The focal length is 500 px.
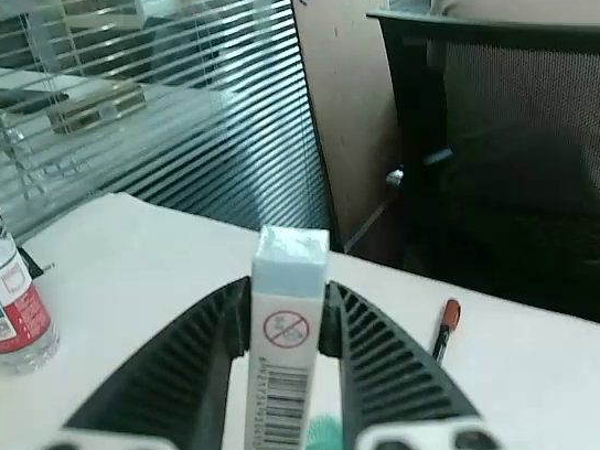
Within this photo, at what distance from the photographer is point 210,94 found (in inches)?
40.81

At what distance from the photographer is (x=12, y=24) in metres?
0.699

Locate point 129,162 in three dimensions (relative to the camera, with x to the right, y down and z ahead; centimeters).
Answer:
(-30.9, -11.3, 90.6)

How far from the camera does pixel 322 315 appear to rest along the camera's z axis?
128mm

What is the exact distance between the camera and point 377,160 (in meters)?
1.615

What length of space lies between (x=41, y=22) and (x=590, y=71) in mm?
754

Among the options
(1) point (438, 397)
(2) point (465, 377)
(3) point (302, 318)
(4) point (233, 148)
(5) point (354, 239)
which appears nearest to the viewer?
(1) point (438, 397)

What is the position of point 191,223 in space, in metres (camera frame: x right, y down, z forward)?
(-0.154, -0.002, 0.708)

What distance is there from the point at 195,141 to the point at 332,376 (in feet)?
2.292

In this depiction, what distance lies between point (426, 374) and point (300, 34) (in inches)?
44.26

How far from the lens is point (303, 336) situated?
0.424 ft

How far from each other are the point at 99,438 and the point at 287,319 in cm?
5.9

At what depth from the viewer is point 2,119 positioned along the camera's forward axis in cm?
71.3

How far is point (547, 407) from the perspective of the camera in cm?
41.0

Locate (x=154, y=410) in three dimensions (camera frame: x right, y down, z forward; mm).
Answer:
(-24, 31, 85)

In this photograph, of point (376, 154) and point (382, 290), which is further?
point (376, 154)

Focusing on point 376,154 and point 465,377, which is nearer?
point 465,377

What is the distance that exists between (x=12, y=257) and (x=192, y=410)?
434mm

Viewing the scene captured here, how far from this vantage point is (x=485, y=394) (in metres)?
0.427

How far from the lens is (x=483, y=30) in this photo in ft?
2.106

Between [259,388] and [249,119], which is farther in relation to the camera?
[249,119]

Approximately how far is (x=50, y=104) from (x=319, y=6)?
660mm

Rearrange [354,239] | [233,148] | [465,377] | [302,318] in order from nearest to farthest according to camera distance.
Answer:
[302,318] → [465,377] → [233,148] → [354,239]
